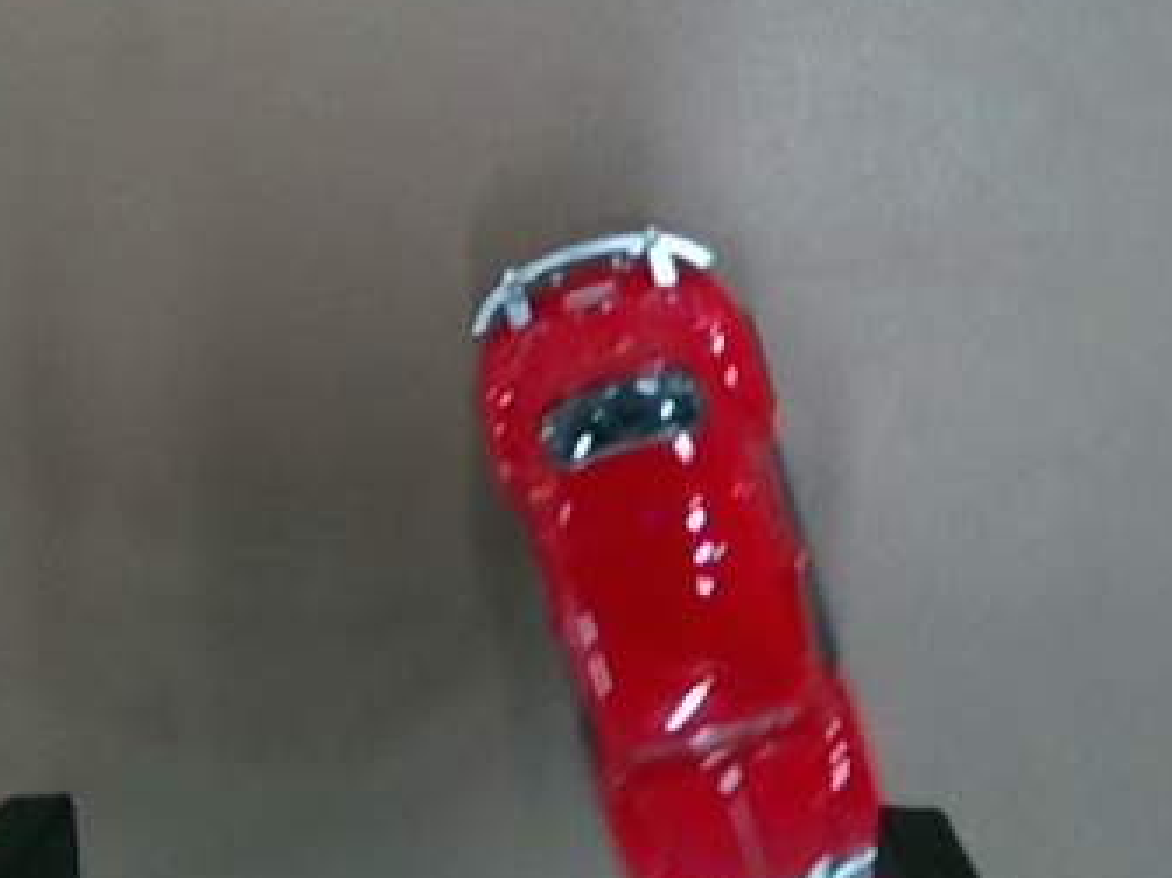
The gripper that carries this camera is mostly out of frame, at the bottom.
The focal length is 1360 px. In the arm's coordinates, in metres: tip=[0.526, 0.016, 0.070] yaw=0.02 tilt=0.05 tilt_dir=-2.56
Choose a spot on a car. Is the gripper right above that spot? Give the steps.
Car: at (669, 606)
Where the gripper would land: (530, 627)
Gap right in the picture ≈ 0.023 m
Gap up in the picture ≈ 0.015 m
Picture right, in the arm's axes = (cos(yaw), sin(yaw)) = (cos(0.02), sin(0.02)) = (1.000, 0.020)
Picture up, in the arm's axes = (-sin(yaw), cos(yaw)) = (-0.020, 1.000)
Move = gap right × picture right + gap up × picture up = 0.023 × (1.000, 0.020) + 0.015 × (-0.020, 1.000) = (0.023, 0.015) m
Goal = tip + move = (0.526, 0.016) + (0.023, 0.015) = (0.549, 0.031) m
Distance to move = √(0.023² + 0.015²) = 0.027 m
Lined up (within 0.02 m)? 0.027 ≥ 0.02, so no
